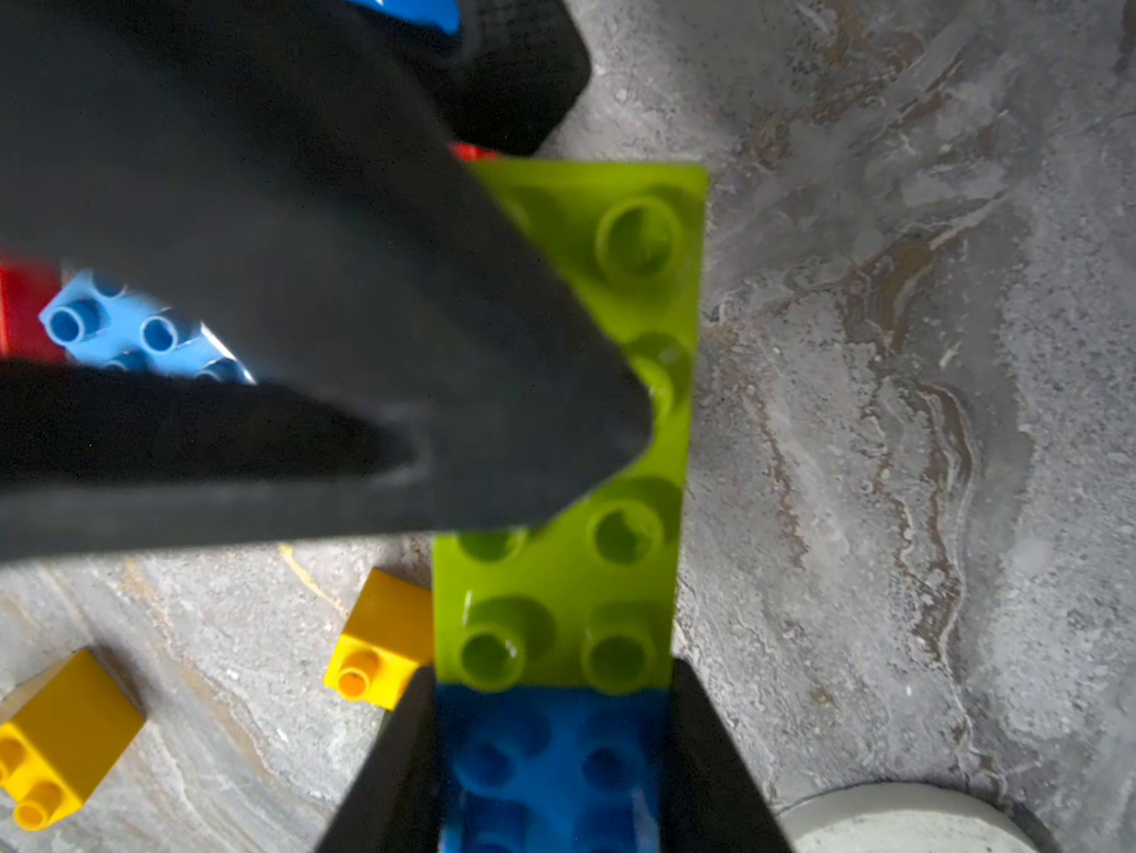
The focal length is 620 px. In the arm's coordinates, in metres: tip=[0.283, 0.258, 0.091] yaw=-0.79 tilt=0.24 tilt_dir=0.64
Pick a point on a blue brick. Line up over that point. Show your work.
Blue brick: at (548, 804)
Where the gripper would land: (556, 703)
Offset right in the image: about -0.002 m
Offset up in the image: about -0.005 m
Image right, in the arm's axes = (cos(yaw), sin(yaw)) = (cos(-0.79), sin(-0.79)) = (0.704, -0.710)
Image up, in the arm's axes = (-sin(yaw), cos(yaw)) = (0.710, 0.704)
Move = offset right * image right + offset up * image up = -0.002 * (0.704, -0.710) + (-0.005) * (0.710, 0.704) = (-0.005, -0.002) m
Target = tip + move = (0.283, 0.258) + (-0.005, -0.002) = (0.278, 0.256) m
Length of the move = sqrt((-0.005)^2 + (-0.002)^2) = 0.005 m
Lined up before moving (within 0.02 m)? 0.005 < 0.02, so yes
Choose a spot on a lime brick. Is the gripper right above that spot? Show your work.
Lime brick: at (637, 241)
Where the gripper would land: (556, 703)
Offset right in the image: about 0.007 m
Offset up in the image: about 0.066 m
Image right, in the arm's axes = (cos(yaw), sin(yaw)) = (cos(-0.79), sin(-0.79)) = (0.704, -0.710)
Image up, in the arm's axes = (-sin(yaw), cos(yaw)) = (0.710, 0.704)
Move = offset right * image right + offset up * image up = 0.007 * (0.704, -0.710) + 0.066 * (0.710, 0.704) = (0.052, 0.041) m
Target = tip + move = (0.283, 0.258) + (0.052, 0.041) = (0.335, 0.299) m
Length of the move = sqrt(0.052^2 + 0.041^2) = 0.066 m
Lined up (within 0.02 m)? 0.066 >= 0.02, so no
